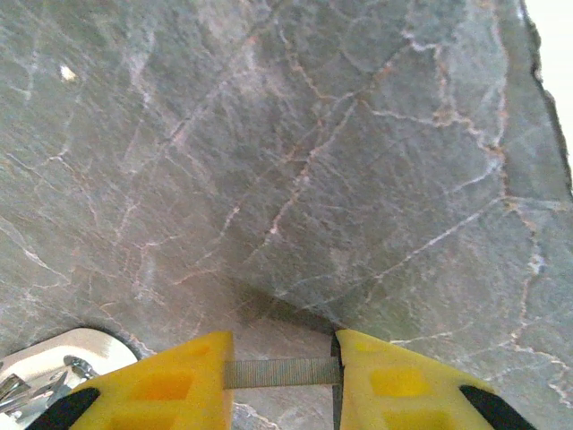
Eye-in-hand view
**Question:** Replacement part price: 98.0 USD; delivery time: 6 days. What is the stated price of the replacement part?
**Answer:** The stated price of the replacement part is 98.0 USD.

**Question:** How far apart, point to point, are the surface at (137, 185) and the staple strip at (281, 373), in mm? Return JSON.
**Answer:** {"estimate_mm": 55}

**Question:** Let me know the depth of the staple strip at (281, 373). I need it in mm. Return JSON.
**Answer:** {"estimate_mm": 84}

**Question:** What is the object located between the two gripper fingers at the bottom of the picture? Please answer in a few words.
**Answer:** A ridged grey strip, resembling staples

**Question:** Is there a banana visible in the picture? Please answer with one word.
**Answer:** No

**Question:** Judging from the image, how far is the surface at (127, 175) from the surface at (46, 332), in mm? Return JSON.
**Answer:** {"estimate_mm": 75}

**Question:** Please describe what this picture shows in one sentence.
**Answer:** A gripper with yellow fingers holds a thin, ridged grey strip above a dark grey, veined stone-like surface, with a pale object with shiny metal parts partly visible nearby.

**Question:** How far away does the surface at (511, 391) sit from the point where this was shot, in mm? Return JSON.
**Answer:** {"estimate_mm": 90}

